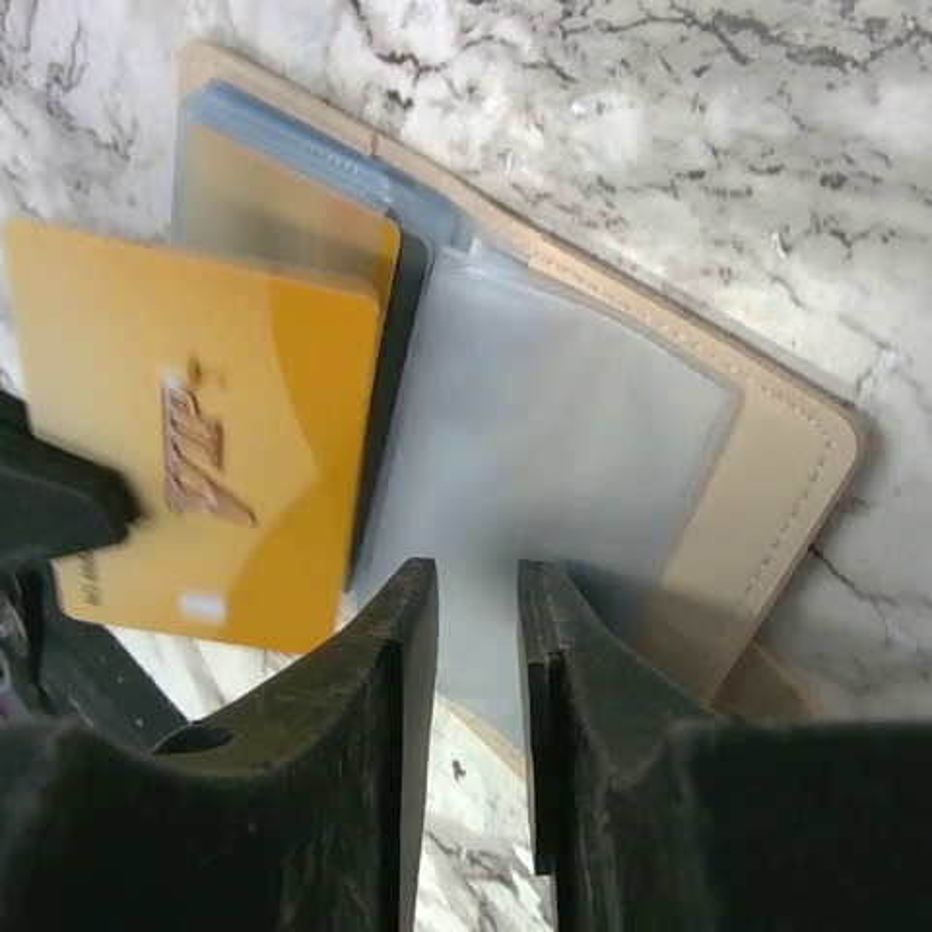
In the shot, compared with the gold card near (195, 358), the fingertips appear lower.
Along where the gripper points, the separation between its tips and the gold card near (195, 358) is 0.015 meters.
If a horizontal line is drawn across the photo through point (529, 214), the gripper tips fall below it.
